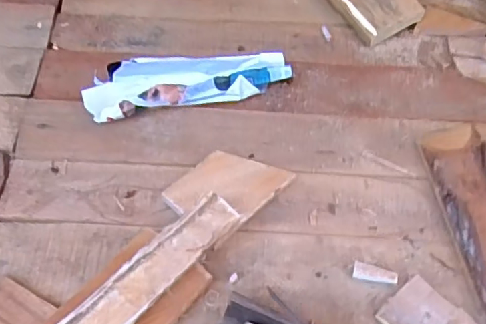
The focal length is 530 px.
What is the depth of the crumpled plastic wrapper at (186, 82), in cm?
71.0
